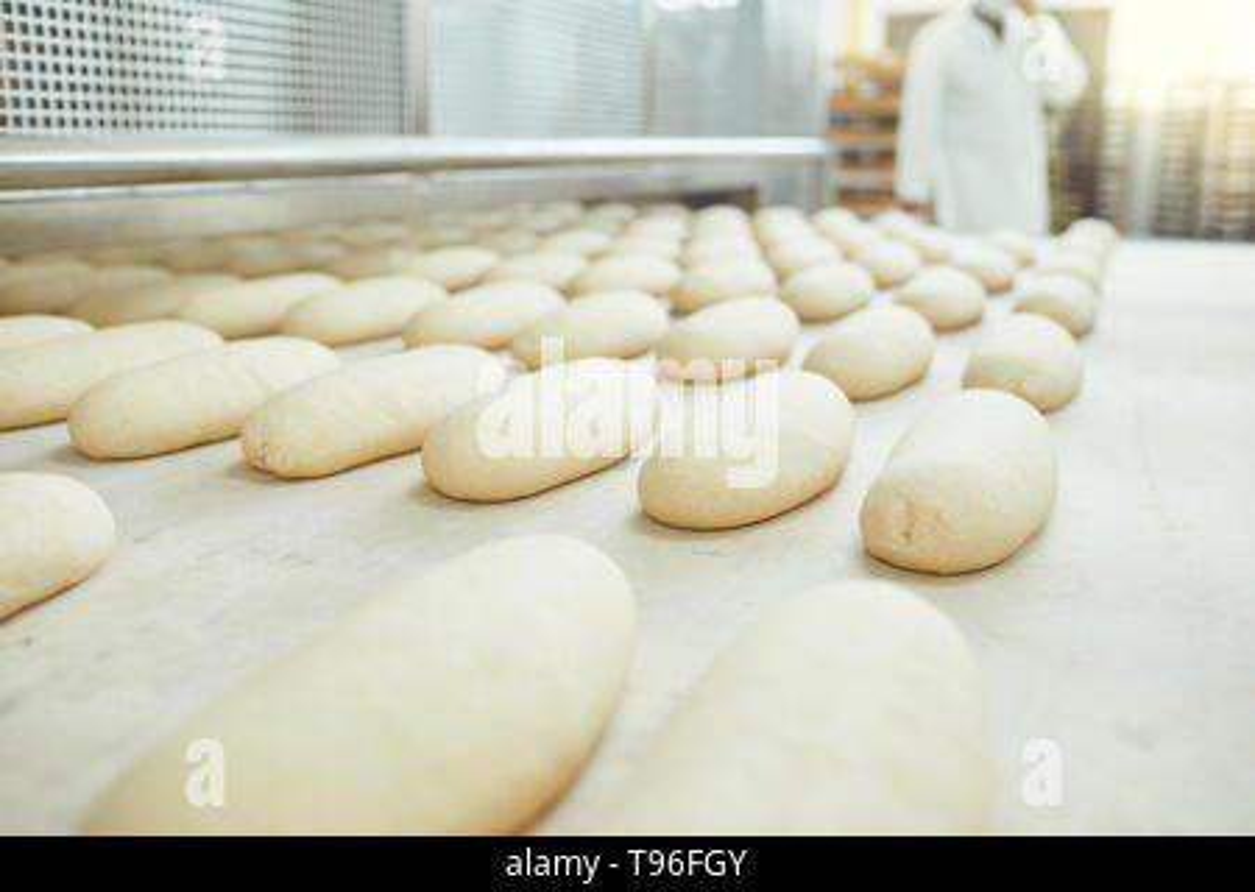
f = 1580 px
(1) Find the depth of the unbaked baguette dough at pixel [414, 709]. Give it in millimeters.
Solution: About 514 mm.
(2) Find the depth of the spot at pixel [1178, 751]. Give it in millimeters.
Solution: About 535 mm.
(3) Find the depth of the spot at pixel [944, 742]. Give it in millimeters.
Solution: About 510 mm.
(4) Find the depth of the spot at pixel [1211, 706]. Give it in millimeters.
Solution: About 550 mm.
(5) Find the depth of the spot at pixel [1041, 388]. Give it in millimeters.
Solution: About 737 mm.
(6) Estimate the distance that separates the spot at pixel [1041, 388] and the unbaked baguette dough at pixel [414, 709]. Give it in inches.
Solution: About 14.3 in.
